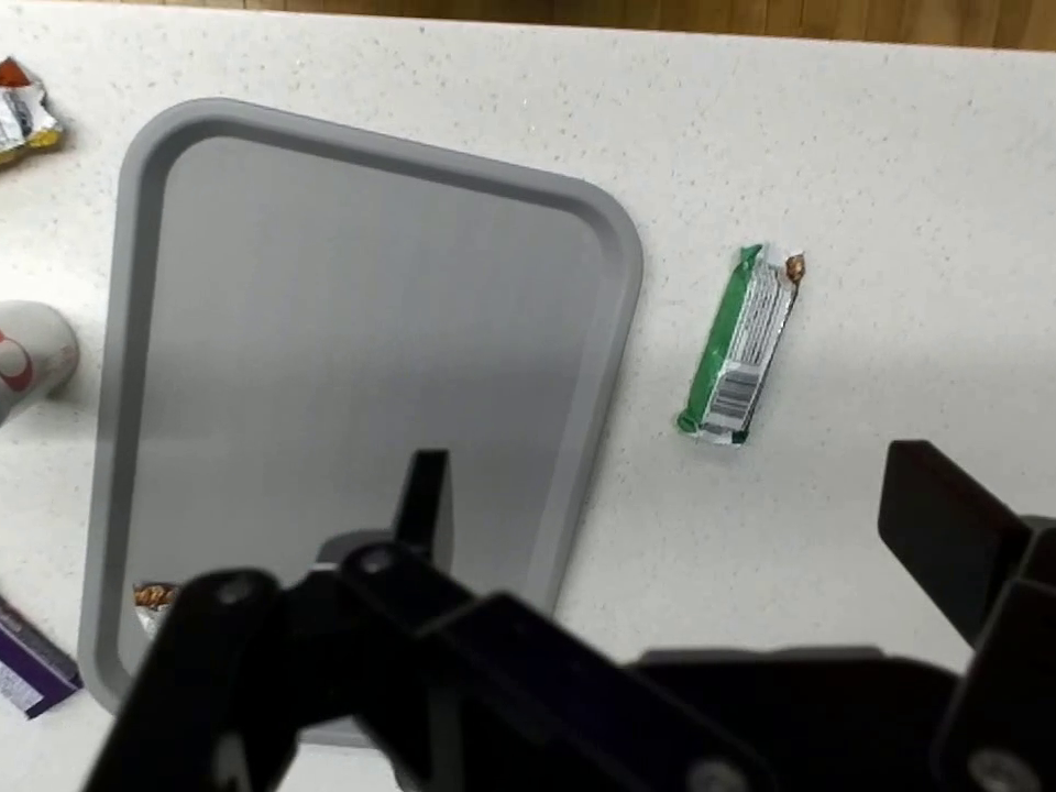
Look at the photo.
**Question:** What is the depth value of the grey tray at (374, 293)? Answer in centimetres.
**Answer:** 49.2 cm.

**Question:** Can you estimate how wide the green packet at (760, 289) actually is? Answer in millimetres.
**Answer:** 42 mm.

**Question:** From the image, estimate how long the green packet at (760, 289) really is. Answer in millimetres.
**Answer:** 131 mm.

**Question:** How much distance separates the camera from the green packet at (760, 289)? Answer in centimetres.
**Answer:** 50.2 cm.

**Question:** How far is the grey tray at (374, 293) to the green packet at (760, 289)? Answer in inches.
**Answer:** 9.4 in.

